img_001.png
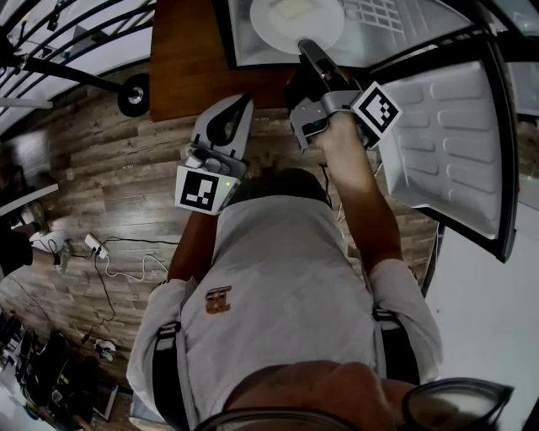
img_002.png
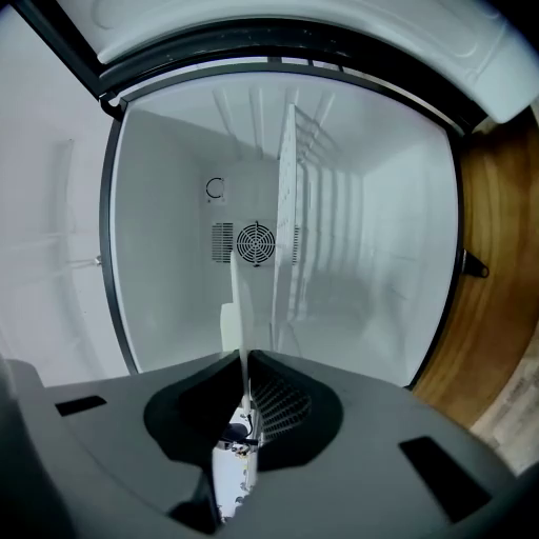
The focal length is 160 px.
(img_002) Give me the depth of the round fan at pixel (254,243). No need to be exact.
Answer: The camera is 362 millimeters from the round fan at pixel (254,243).
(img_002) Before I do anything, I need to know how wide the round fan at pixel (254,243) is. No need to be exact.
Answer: 87 millimeters wide.
